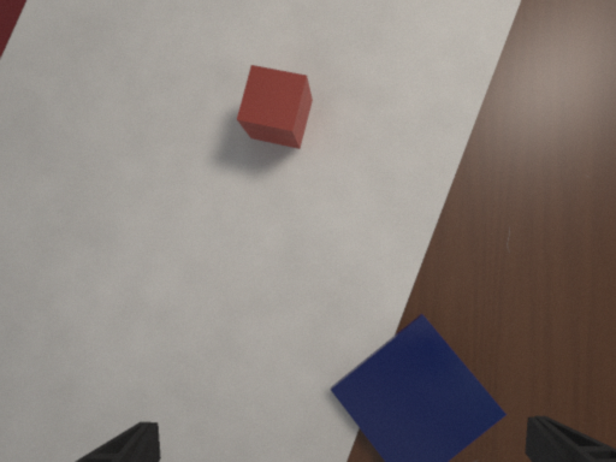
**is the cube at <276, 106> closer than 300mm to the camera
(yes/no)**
yes

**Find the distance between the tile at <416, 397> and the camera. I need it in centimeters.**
approx. 20.4cm

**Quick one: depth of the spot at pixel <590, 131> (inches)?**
approx. 8.4in

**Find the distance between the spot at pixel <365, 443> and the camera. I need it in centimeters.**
approx. 21.0cm

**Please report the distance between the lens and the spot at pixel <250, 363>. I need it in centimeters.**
approx. 22.0cm

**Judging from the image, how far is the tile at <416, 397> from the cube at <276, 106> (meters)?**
approx. 0.163m

